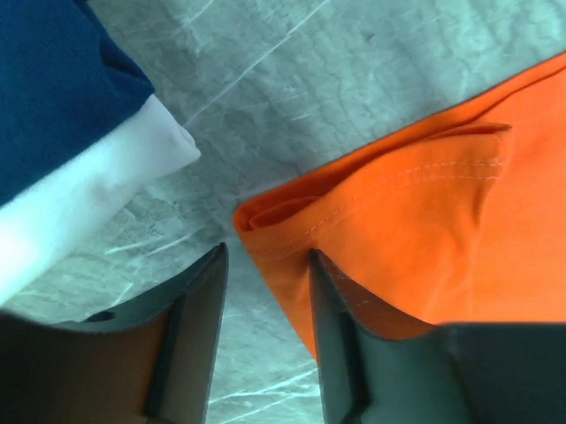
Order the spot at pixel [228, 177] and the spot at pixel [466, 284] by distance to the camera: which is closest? spot at pixel [228, 177]
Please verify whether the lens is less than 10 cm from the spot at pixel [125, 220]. No.
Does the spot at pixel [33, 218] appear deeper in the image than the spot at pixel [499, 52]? No.
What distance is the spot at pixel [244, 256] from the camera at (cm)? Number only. 16.0
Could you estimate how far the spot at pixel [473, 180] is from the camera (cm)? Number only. 14.0
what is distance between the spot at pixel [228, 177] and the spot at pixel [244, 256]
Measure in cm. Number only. 4.2
